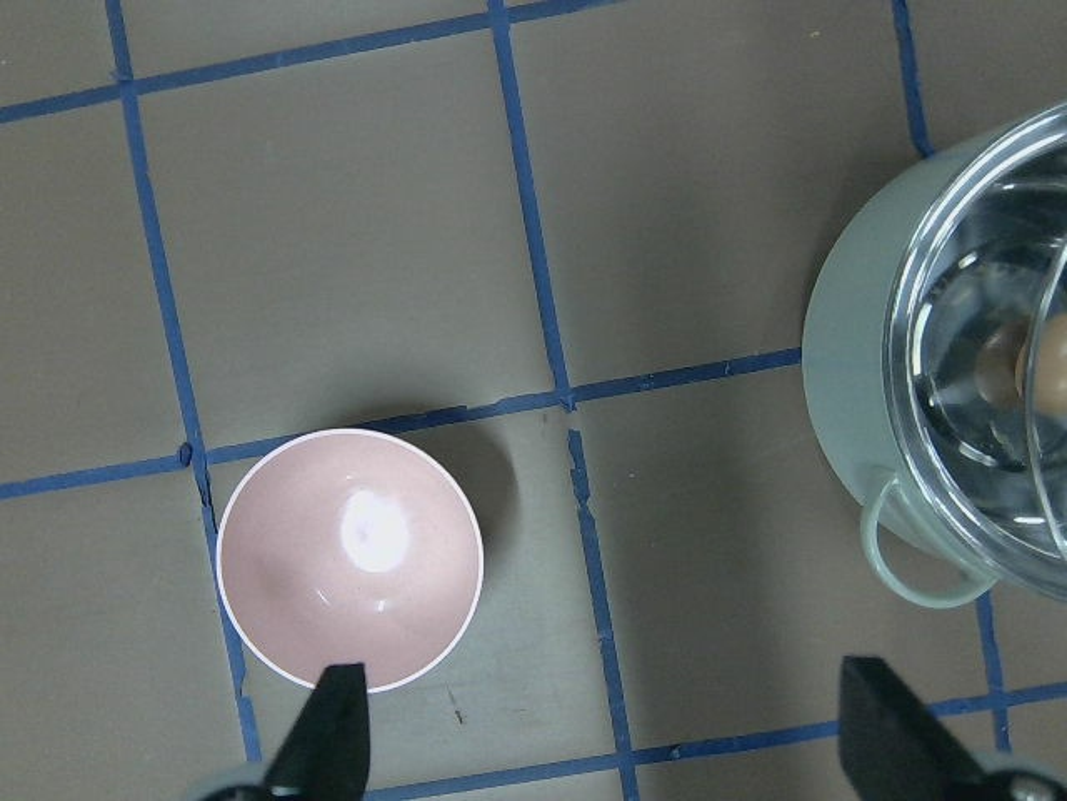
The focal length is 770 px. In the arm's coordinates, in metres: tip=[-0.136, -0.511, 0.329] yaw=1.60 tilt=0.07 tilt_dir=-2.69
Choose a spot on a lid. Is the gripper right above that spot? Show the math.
Lid: at (976, 324)
Where the gripper would land: (574, 473)
Gap right in the image ≈ 0.220 m
Gap up in the image ≈ 0.087 m
Image right, in the arm's axes = (cos(yaw), sin(yaw)) = (cos(1.60), sin(1.60)) = (-0.029, 1.000)
Image up, in the arm's axes = (-sin(yaw), cos(yaw)) = (-1.000, -0.029)
Move = gap right × image right + gap up × image up = 0.220 × (-0.029, 1.000) + 0.087 × (-1.000, -0.029) = (-0.093, 0.217) m
Target = tip + move = (-0.136, -0.511) + (-0.093, 0.217) = (-0.229, -0.294) m
Length of the move = √((-0.093)² + 0.217²) = 0.236 m
Lined up (within 0.02 m)? 0.236 ≥ 0.02, so no
